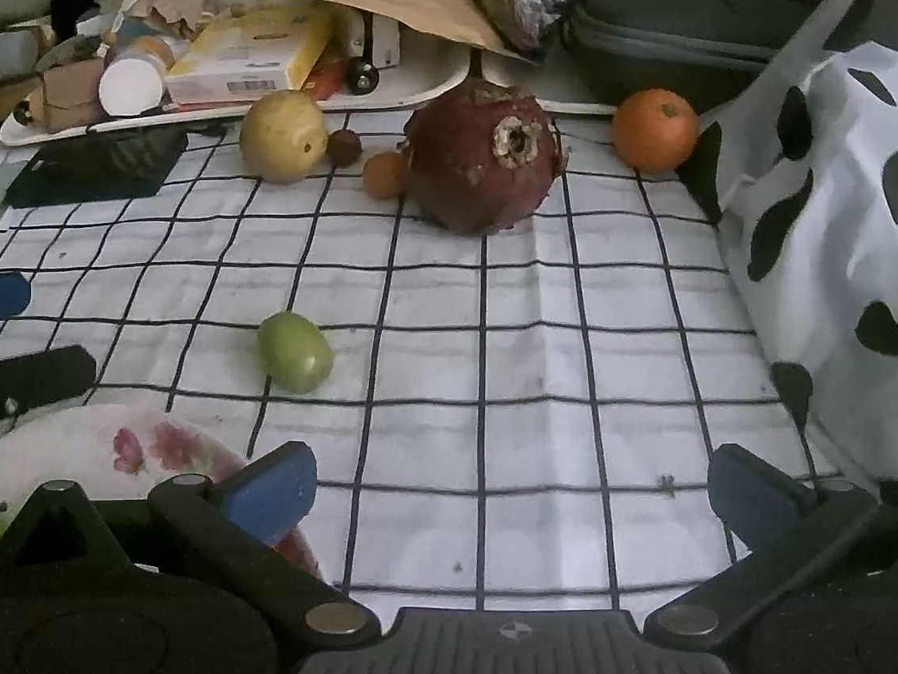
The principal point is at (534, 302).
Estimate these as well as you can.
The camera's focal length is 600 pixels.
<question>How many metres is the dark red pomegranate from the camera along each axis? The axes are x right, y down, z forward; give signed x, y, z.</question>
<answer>[-0.013, -0.063, 0.264]</answer>
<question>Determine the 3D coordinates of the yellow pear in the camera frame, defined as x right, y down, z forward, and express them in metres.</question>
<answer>[-0.127, -0.091, 0.299]</answer>
